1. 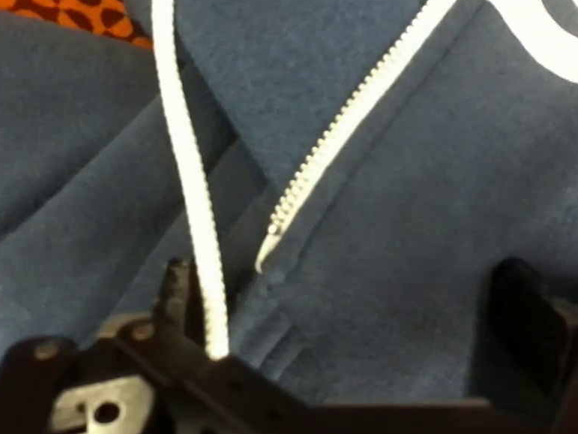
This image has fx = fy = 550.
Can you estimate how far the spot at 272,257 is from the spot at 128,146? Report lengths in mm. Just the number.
59
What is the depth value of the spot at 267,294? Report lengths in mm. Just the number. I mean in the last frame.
149
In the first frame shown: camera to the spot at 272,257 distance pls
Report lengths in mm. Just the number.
150
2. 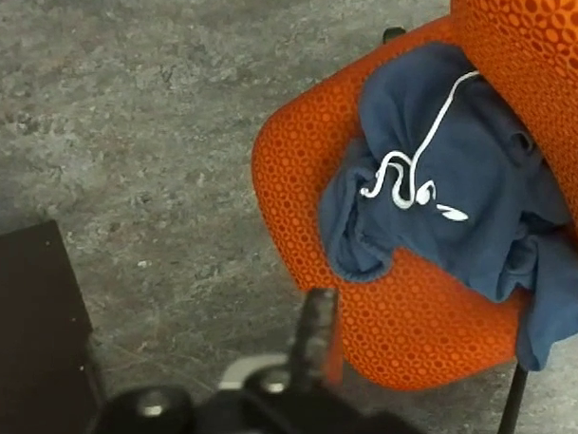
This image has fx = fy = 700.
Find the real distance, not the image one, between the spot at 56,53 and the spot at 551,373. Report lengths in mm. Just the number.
1339
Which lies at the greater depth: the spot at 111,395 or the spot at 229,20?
spot at 111,395
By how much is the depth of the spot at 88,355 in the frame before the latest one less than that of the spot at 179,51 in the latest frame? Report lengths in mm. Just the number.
1501
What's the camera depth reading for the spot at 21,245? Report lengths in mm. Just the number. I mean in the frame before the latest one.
157
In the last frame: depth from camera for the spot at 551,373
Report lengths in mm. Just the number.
1493
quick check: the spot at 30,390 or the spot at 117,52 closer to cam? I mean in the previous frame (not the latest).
spot at 30,390
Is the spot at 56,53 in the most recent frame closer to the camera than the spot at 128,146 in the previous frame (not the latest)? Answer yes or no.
No
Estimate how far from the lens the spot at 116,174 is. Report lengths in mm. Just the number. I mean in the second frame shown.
1702
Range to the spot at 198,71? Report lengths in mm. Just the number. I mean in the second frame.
1609
